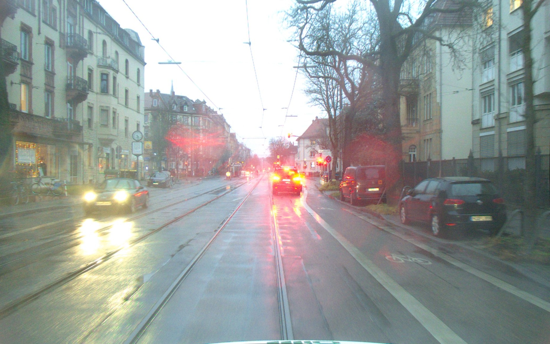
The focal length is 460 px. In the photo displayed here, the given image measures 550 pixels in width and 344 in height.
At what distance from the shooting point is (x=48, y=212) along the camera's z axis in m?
18.2

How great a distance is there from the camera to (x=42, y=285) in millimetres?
6212

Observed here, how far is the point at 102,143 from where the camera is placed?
4657cm

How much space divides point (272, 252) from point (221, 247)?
1128 mm

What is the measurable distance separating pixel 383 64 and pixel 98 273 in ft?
46.3

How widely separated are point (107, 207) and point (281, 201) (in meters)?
9.53

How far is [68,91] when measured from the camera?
3868cm

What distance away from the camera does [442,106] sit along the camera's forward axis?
136 feet

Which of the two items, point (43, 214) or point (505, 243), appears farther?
point (43, 214)

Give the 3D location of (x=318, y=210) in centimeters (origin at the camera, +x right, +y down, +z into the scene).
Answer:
(157, 160, 1879)

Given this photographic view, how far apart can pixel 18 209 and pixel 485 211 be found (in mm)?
16539

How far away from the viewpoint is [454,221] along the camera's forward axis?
443 inches

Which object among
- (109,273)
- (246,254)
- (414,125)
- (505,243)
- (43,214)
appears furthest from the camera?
(414,125)

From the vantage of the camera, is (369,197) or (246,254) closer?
(246,254)

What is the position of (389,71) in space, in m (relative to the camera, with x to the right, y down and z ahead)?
(4.23, -3.58, 17.84)

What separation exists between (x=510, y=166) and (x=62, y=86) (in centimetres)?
3389

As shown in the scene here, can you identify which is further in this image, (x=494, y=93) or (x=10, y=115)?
(x=494, y=93)

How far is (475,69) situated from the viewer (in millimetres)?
33606

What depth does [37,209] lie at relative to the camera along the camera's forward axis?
1823 centimetres

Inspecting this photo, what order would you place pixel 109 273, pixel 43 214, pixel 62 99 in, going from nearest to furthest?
pixel 109 273, pixel 43 214, pixel 62 99

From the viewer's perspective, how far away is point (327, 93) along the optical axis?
3867 centimetres

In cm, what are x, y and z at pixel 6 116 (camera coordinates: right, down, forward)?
(-1178, -217, 1997)

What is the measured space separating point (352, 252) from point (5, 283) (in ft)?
19.3
